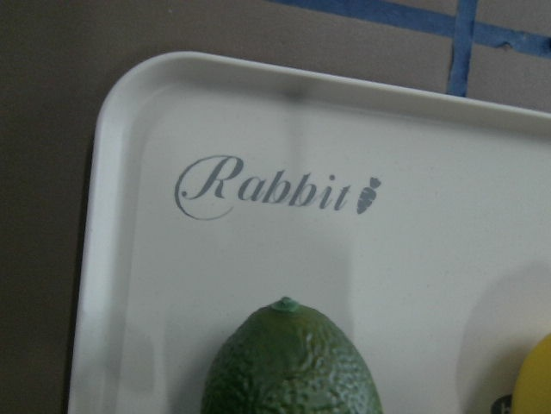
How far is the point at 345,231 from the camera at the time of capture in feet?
0.582

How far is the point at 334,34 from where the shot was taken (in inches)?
6.86

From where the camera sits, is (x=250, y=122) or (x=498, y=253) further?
(x=498, y=253)

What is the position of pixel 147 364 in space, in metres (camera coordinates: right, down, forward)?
(-0.053, 0.064, 0.165)

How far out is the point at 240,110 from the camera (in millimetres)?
167

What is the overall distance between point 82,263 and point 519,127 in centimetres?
20.2

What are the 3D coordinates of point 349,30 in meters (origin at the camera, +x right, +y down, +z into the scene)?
(0.032, -0.078, 0.175)

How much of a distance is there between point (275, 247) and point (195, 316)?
0.044 m

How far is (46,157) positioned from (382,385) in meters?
0.173

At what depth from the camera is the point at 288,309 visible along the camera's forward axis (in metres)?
0.137

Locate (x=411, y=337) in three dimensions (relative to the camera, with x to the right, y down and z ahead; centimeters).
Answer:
(6.3, 5.9, 18.4)

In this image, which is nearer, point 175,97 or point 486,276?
point 175,97

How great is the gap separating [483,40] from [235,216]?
0.142m

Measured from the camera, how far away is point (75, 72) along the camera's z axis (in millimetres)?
157

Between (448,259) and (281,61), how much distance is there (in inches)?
4.60

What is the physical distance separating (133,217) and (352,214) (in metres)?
0.093

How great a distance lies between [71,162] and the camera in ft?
0.518

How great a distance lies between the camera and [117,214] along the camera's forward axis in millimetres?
159

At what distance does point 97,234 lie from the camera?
6.03 inches

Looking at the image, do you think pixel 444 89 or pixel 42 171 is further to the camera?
pixel 444 89

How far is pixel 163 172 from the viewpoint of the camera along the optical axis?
163 millimetres
